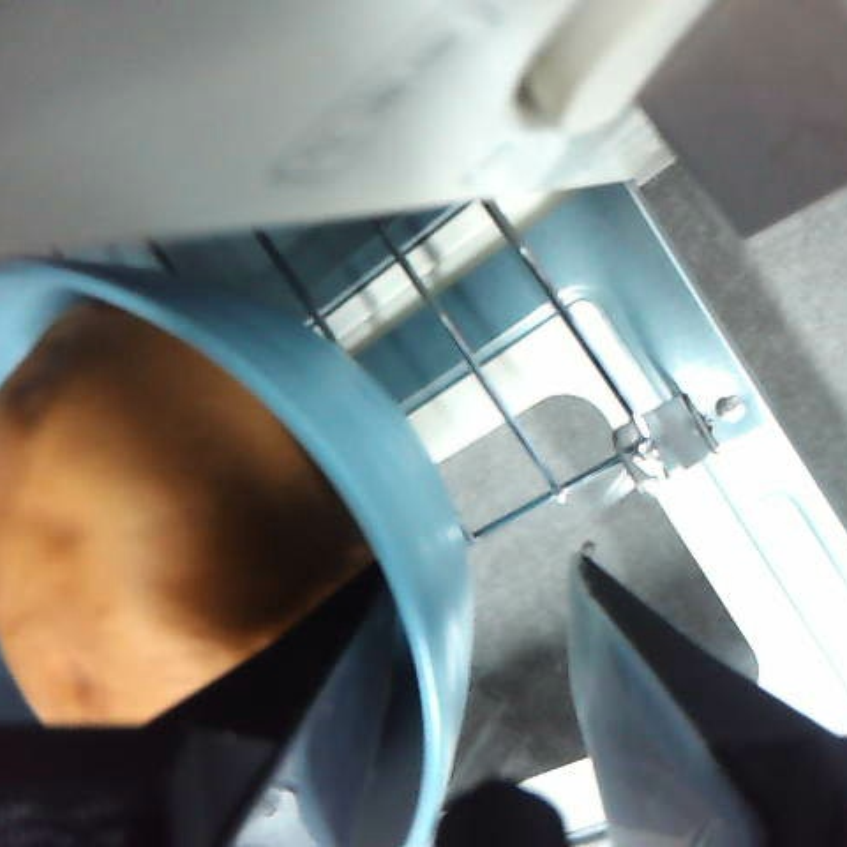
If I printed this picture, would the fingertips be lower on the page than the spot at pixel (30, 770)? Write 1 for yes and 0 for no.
0
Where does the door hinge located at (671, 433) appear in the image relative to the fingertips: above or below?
above
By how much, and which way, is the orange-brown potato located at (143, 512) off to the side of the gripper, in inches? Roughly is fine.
left 2
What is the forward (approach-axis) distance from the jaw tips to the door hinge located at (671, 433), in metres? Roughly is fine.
0.05
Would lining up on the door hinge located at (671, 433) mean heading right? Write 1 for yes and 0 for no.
1
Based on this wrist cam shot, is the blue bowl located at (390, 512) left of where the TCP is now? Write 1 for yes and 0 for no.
1
